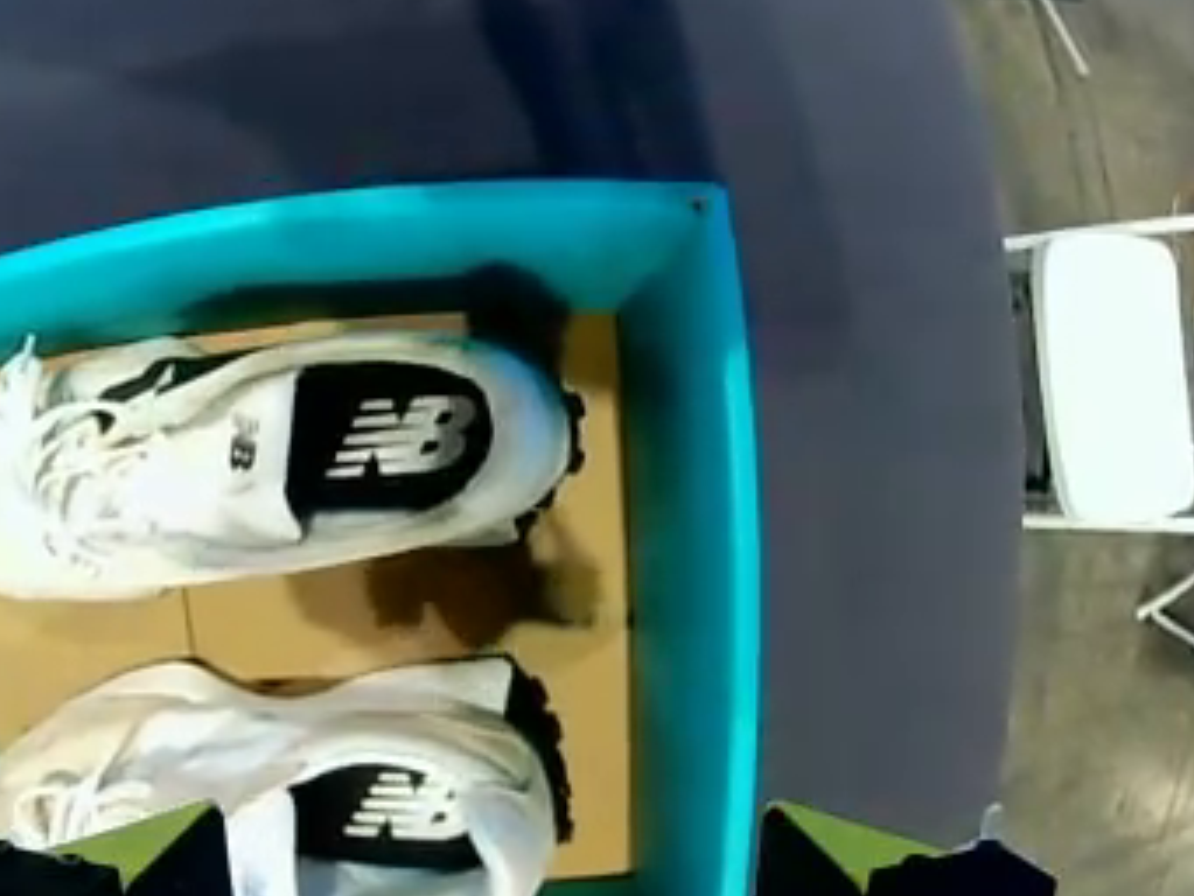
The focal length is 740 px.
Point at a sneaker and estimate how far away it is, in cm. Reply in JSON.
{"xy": [127, 474], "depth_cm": 23.7}
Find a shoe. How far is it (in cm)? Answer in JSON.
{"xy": [390, 799], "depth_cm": 30.0}
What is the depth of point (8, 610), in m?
0.329
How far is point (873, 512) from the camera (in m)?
0.343
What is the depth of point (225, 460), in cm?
22.7
